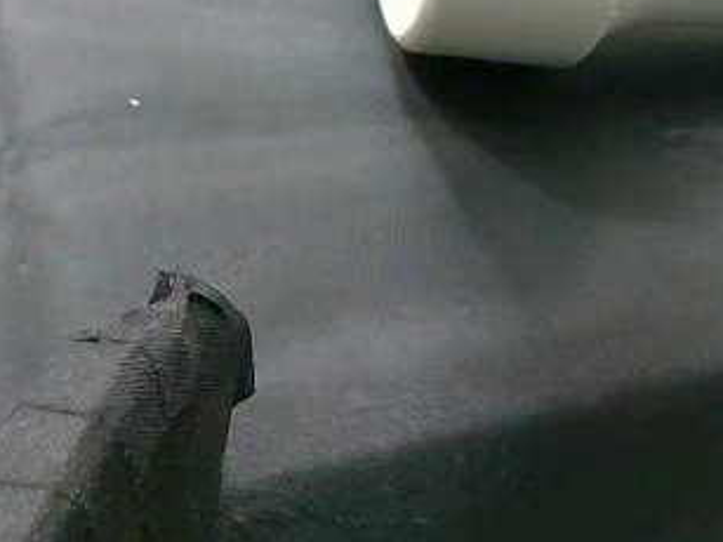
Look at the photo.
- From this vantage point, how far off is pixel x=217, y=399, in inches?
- About 3.9 in from the camera.
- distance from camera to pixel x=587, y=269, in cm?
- The depth is 18.5 cm.
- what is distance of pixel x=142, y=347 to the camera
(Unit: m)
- About 0.087 m.
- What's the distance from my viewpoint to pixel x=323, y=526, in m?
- Maybe 0.145 m.
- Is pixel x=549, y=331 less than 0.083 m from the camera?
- No
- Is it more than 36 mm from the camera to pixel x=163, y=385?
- Yes
